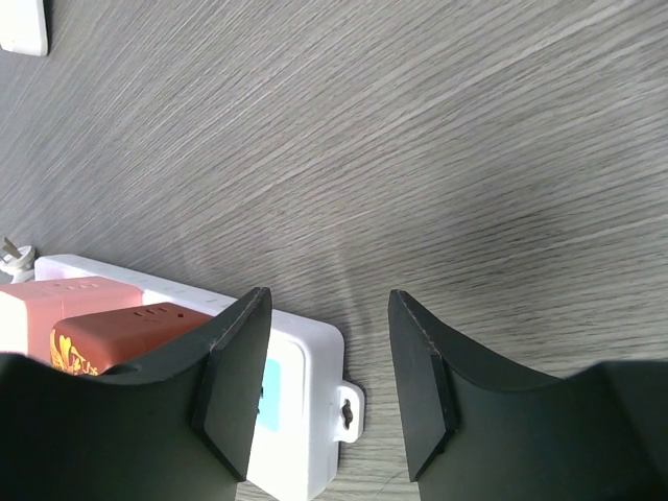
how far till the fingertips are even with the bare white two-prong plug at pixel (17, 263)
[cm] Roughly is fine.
~18cm

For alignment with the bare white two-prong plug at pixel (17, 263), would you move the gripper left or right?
left

